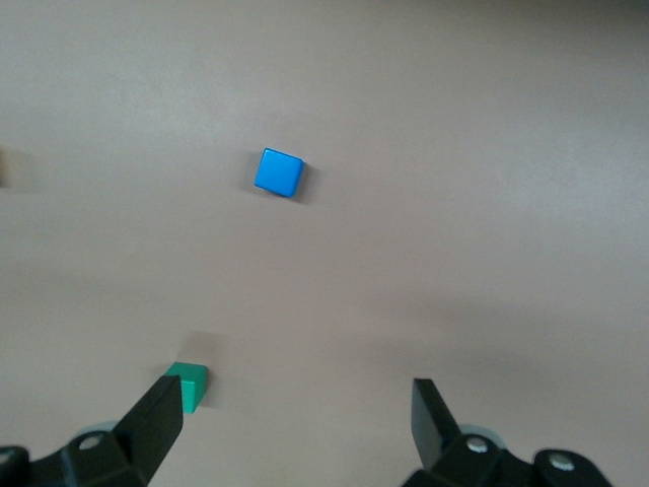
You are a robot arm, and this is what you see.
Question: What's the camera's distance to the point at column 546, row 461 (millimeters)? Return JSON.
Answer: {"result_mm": 97}

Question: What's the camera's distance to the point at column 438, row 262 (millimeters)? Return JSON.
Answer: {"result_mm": 559}

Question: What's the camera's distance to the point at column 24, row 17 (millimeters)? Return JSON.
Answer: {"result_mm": 516}

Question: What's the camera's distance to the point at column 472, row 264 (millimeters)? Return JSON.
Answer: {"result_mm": 559}

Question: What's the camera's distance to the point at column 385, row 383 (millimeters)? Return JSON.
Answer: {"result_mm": 589}

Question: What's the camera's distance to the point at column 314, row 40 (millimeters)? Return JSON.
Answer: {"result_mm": 516}

